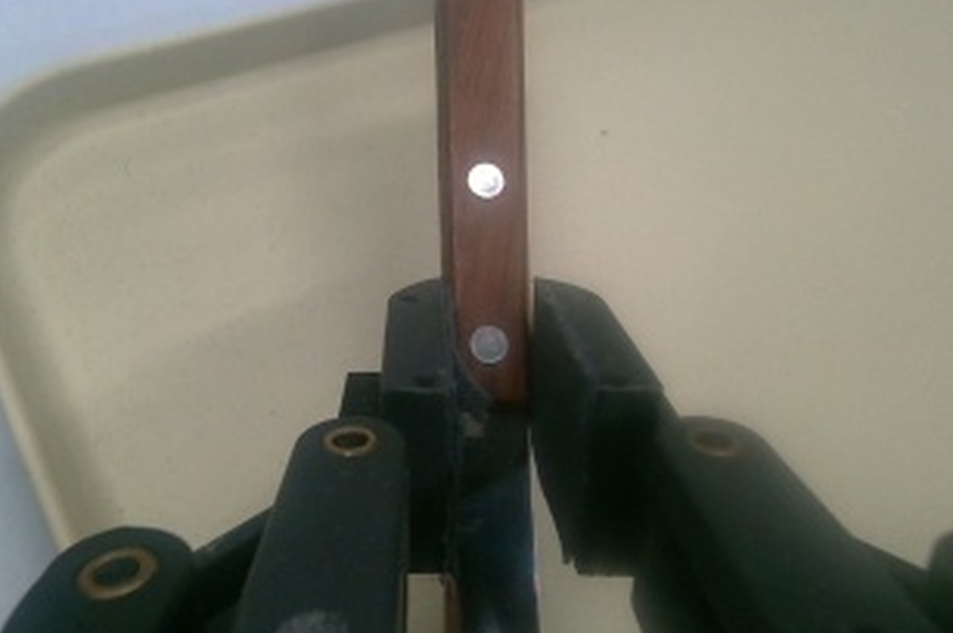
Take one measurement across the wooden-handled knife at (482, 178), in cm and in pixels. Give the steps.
Real span ≈ 1.3 cm
Endpoints: (438, 180), (525, 178)
Apparent span = √((525 - 438)² + (180 - 178)²) = 87 px
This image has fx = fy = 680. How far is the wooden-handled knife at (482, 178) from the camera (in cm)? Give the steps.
Depth = focal length × real span / apparent span = 680 × 1.3 / 87 = 10.2 cm
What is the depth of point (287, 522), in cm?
6.0
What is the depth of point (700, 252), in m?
0.169
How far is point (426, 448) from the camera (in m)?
0.076
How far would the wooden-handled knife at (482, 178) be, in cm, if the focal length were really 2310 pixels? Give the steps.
Depth = focal length × real span / apparent span = 2310 × 1.3 / 87 = 34.5 cm
